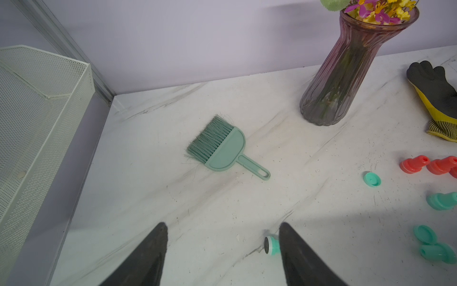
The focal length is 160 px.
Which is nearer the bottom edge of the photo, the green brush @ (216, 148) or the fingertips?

the fingertips

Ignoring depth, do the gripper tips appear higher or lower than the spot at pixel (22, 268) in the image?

higher

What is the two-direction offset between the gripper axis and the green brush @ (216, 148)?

left by 0.020 metres; down by 0.099 metres

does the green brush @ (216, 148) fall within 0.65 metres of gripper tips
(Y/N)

Y

